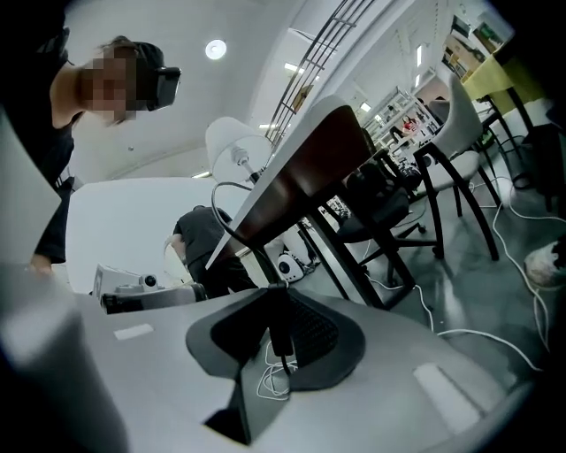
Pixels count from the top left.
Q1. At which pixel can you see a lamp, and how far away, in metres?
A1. (x=238, y=146), 0.38 meters

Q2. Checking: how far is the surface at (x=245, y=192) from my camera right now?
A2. 2.71 meters

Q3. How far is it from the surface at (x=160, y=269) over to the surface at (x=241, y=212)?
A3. 2.17 meters

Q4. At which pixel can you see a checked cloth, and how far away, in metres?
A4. no checked cloth in view

